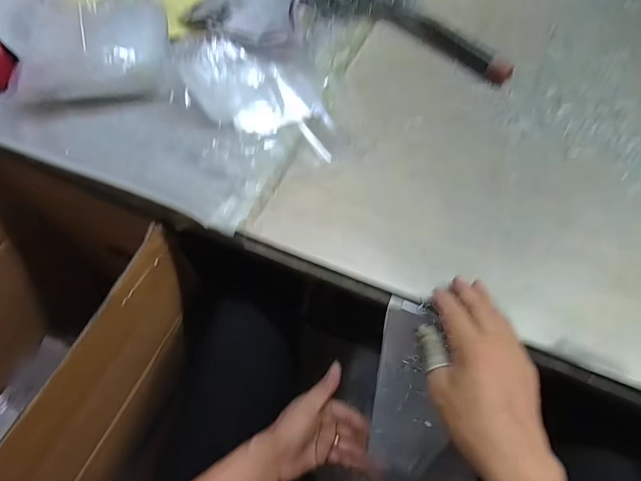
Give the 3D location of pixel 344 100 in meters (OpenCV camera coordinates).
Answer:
(0.033, -0.191, 0.519)

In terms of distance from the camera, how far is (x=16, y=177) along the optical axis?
60.5 cm

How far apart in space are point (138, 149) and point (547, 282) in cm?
49.0

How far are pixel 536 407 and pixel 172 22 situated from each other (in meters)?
0.667

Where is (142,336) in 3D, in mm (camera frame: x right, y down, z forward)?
(-219, 118, 467)

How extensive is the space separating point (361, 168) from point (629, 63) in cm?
44.0

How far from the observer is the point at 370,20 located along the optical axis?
0.616 m

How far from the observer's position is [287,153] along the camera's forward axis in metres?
0.475

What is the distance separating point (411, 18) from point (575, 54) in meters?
0.250

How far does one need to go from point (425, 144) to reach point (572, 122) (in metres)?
0.203

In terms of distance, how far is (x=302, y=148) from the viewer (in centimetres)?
47.8

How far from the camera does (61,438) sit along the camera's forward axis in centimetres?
38.8

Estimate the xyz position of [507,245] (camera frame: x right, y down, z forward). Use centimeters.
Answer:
(20.0, 0.6, 40.7)

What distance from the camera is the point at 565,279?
0.386 meters

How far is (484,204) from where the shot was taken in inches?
16.95

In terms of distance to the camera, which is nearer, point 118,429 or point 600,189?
point 600,189

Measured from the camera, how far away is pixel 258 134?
48.3cm

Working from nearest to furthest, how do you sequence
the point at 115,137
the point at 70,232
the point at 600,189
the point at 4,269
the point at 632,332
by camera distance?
the point at 632,332 → the point at 600,189 → the point at 115,137 → the point at 4,269 → the point at 70,232

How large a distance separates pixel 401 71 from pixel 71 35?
458 millimetres

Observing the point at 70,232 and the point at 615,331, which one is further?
the point at 70,232

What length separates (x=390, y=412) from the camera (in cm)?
38.9

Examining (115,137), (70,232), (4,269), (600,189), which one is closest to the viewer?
(600,189)

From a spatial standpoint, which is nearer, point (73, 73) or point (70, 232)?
point (73, 73)
